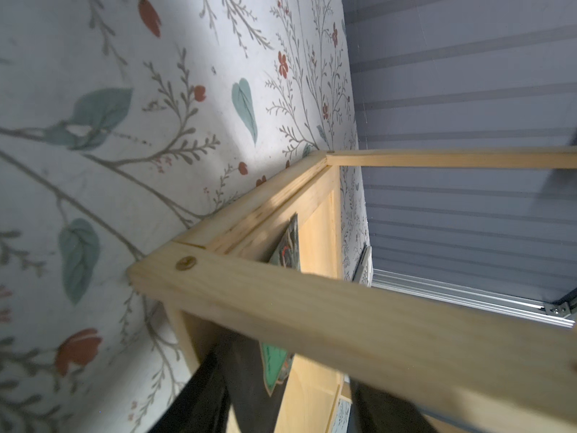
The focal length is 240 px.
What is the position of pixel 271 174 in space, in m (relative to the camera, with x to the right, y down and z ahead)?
(-0.012, -0.027, 0.164)

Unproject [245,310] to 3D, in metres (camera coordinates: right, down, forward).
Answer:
(-0.011, 0.022, 0.062)

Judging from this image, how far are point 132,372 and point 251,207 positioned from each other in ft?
0.255

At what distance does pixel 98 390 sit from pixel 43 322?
31 millimetres

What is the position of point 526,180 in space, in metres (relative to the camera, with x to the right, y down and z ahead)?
(0.370, -0.052, 0.377)

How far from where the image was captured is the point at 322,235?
0.206 meters

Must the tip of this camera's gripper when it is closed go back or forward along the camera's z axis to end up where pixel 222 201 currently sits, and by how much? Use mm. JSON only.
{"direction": "forward", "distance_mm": 29}

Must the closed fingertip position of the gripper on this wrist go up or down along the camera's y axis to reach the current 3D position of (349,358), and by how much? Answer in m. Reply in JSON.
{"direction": "up", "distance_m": 0.023}

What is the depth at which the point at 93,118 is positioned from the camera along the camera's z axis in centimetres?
7.3

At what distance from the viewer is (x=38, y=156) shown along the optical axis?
0.207 feet

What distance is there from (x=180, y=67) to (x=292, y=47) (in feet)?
0.356

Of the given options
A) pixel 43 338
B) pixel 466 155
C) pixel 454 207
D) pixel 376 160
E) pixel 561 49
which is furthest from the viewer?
pixel 454 207

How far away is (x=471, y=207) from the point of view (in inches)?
17.74

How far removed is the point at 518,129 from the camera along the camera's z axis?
328 mm

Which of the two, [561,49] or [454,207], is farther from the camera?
[454,207]

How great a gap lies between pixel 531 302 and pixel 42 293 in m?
0.869

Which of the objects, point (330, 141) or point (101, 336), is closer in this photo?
point (101, 336)

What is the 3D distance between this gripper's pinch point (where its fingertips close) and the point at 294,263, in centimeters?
5.5

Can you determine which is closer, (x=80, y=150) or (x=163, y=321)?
(x=80, y=150)

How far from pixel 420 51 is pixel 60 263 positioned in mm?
383

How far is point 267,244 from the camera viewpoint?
0.122 m

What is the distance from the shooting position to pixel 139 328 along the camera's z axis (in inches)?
3.61

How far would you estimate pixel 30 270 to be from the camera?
6.4 centimetres

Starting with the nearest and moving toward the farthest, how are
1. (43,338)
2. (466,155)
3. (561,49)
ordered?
(43,338) < (466,155) < (561,49)

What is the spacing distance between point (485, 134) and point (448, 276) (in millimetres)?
423

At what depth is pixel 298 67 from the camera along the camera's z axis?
18.6 centimetres

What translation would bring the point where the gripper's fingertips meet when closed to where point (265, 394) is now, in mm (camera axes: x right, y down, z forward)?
(-10, 23, 11)
